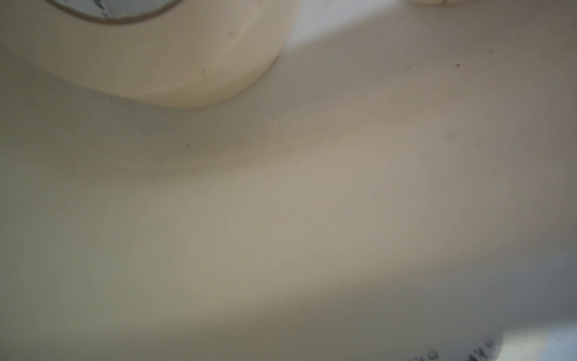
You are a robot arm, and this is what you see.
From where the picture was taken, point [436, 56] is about 8.7 cm away.
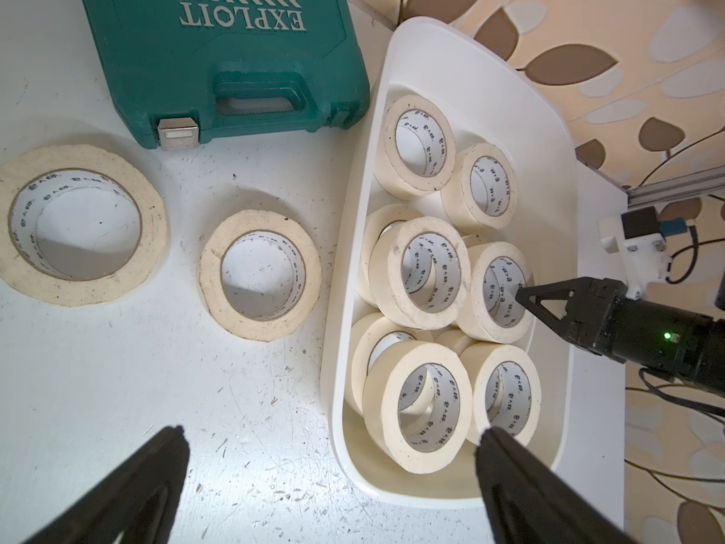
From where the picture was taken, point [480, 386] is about 34.4 cm away.
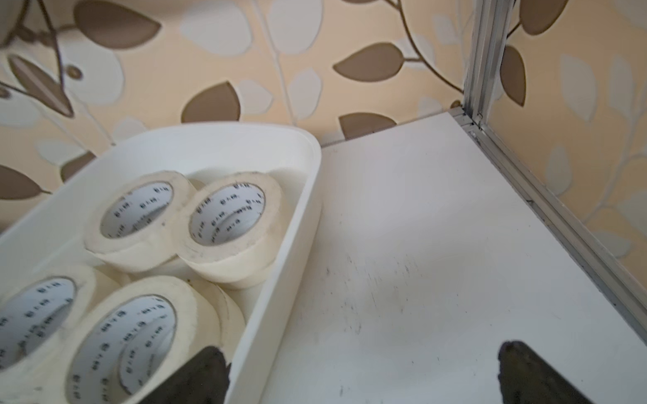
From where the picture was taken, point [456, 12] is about 38.2 cm away.
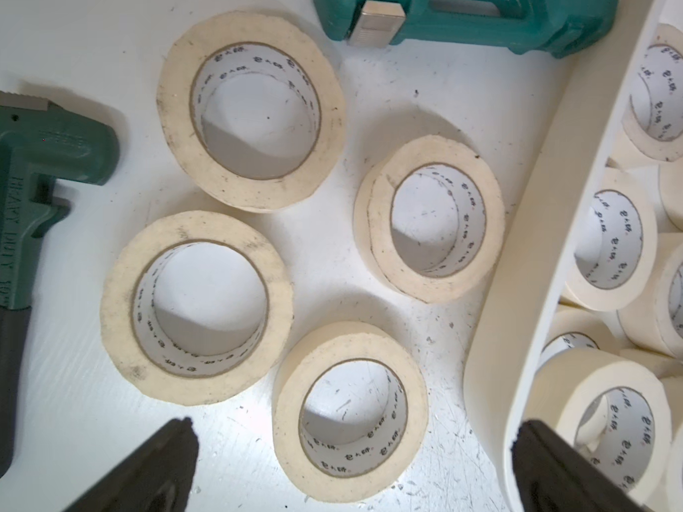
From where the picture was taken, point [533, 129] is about 29.7 cm away.
